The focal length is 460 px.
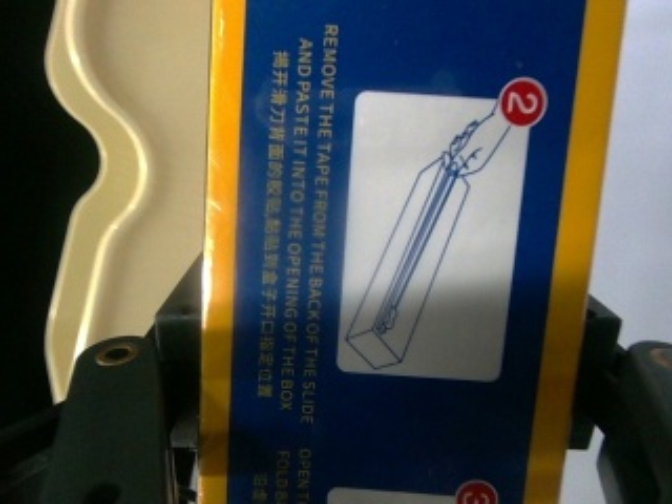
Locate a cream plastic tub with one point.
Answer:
(99,211)

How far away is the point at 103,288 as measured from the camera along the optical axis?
12.60 inches

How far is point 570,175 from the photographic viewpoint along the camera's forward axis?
0.221 ft

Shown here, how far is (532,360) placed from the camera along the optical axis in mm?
71

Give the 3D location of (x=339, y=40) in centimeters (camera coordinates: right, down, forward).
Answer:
(0.0, -3.0, 6.4)

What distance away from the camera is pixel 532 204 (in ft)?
0.222

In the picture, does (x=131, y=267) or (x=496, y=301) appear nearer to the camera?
(x=496, y=301)

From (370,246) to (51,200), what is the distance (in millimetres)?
1120

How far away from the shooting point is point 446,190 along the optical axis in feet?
0.221

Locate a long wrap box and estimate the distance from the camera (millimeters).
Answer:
[421, 253], 68 millimeters

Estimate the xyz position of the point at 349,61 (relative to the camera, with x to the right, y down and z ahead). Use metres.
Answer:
(0.002, -0.027, 0.065)

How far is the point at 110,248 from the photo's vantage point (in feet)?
1.033

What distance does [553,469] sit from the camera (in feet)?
0.242

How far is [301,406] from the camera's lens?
72 millimetres

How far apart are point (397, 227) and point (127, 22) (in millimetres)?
314

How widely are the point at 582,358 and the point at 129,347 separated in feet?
0.245

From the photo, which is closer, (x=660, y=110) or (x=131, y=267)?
(x=660, y=110)

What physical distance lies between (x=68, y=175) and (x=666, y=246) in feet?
3.594

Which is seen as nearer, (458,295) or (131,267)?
(458,295)
